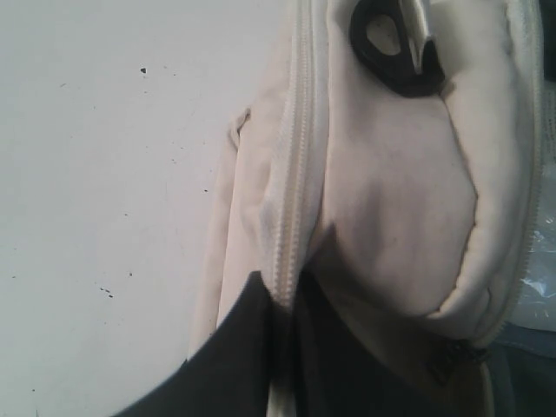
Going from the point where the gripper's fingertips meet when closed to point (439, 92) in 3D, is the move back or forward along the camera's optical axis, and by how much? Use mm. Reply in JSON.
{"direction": "forward", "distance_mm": 23}

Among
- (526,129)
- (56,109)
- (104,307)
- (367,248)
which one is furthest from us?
(56,109)

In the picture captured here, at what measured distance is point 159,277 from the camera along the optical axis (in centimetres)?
26.5

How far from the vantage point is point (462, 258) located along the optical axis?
0.12 meters

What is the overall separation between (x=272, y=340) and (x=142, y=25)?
323 millimetres

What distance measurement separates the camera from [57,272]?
9.94 inches

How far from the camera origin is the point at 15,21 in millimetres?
316

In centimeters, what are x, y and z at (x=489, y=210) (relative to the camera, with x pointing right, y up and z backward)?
(6.1, -0.6, -12.4)

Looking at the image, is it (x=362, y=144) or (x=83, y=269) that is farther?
(x=83, y=269)

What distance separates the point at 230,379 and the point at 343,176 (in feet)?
0.20

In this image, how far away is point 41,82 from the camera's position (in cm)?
30.1

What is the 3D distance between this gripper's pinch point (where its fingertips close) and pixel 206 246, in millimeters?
168

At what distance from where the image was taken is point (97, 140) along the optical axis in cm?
29.4

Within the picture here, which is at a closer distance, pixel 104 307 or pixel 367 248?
pixel 367 248

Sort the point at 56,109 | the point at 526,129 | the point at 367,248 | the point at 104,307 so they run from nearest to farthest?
1. the point at 367,248
2. the point at 526,129
3. the point at 104,307
4. the point at 56,109

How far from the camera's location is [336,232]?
0.367 ft

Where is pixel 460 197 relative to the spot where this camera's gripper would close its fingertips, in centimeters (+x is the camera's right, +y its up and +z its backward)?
(5.1, 2.9, -0.5)

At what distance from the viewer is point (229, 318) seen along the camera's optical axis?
9.0cm

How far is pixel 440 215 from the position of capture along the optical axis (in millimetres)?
122

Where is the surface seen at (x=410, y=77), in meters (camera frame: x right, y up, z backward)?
(0.042, 0.035, -0.135)

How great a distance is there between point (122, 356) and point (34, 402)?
0.05 m

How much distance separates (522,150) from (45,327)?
246 millimetres

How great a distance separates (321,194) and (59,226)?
210mm

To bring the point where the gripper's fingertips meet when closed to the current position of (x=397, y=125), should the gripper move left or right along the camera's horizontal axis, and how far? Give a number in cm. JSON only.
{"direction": "right", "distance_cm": 3.5}

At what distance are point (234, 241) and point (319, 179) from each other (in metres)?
0.18

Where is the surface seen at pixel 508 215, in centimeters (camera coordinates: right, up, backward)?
(6.7, -0.8, -12.4)
